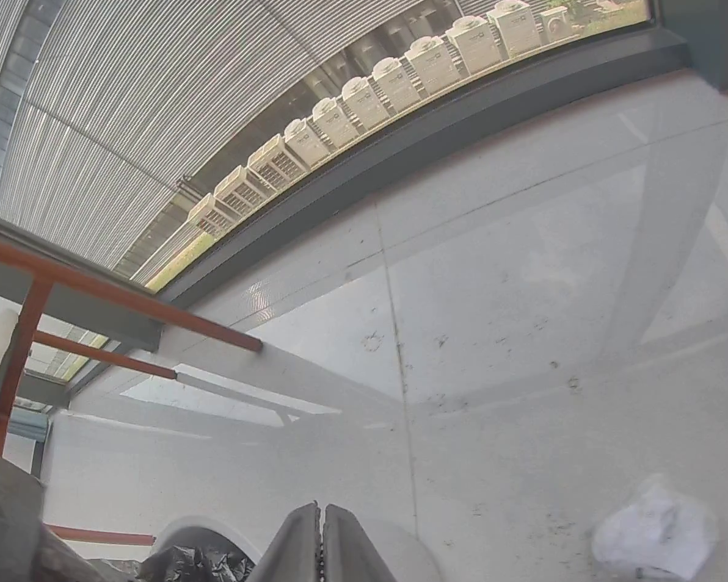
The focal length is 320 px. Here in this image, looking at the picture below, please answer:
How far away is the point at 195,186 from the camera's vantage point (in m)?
0.627

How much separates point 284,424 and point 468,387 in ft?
0.960

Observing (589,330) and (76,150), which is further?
(76,150)

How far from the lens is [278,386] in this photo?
0.511m

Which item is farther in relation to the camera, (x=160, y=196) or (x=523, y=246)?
(x=160, y=196)

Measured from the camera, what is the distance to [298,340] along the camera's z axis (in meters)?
0.534

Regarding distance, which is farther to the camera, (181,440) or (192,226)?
(192,226)

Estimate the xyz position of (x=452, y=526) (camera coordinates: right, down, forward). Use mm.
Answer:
(105, 250, 284)

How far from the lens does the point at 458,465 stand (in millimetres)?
316

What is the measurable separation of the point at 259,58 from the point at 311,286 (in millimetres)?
402

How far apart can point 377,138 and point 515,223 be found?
30.8cm

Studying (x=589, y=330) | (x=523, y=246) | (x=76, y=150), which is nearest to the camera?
(x=589, y=330)

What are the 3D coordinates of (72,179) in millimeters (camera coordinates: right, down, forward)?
(-632, -284, 529)

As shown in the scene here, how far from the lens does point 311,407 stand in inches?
17.98

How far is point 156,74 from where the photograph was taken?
0.427 m

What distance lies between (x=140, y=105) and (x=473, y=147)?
1.920ft

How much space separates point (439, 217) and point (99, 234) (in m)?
0.812

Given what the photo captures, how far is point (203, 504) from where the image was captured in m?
0.475

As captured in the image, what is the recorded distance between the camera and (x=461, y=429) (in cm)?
33.5

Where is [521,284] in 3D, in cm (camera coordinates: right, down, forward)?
(19.4, -1.2, 37.8)

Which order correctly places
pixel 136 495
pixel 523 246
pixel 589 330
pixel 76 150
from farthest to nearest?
pixel 136 495 > pixel 76 150 > pixel 523 246 > pixel 589 330

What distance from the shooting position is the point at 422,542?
0.288 metres

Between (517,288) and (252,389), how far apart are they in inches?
18.36
